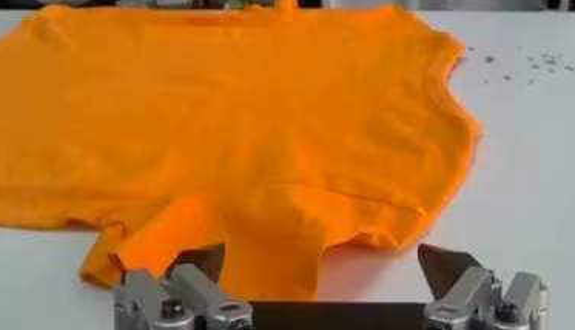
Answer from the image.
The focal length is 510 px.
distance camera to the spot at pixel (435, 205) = 11.9 inches
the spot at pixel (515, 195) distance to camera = 12.3 inches
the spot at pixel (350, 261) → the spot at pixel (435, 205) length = 2.6 inches
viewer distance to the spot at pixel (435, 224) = 11.6 inches
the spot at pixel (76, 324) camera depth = 10.0 inches
